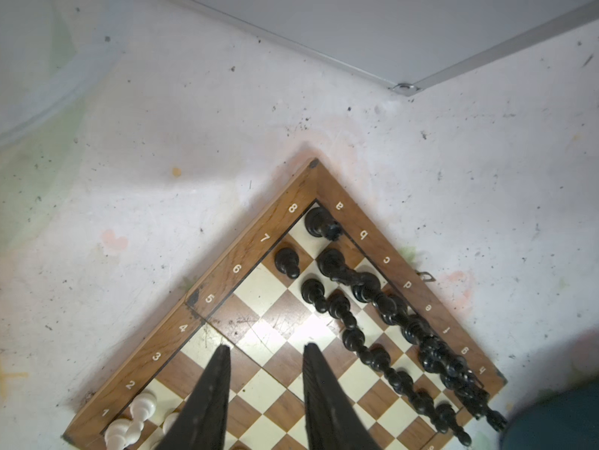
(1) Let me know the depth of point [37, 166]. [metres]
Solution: The camera is 0.132 m from point [37, 166].
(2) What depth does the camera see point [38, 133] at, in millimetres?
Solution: Its depth is about 129 mm.
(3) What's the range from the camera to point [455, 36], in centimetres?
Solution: It's roughly 11.2 cm from the lens.
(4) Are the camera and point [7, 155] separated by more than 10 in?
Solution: no
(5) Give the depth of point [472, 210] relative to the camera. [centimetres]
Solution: Depth: 21.1 cm.
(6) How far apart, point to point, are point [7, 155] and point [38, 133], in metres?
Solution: Somewhere around 0.022 m.
